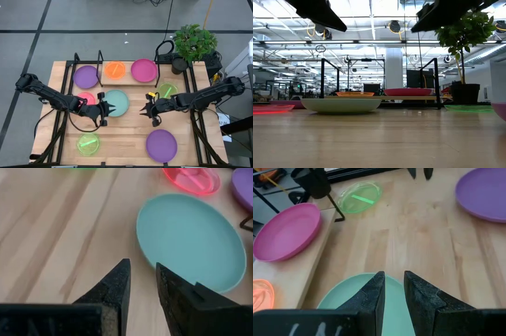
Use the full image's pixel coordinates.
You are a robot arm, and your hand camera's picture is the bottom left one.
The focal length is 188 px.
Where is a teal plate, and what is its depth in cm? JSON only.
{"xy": [190, 238], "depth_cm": 34.1}
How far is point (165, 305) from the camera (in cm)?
8.8
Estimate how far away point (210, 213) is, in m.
0.36
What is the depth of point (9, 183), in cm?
33.1
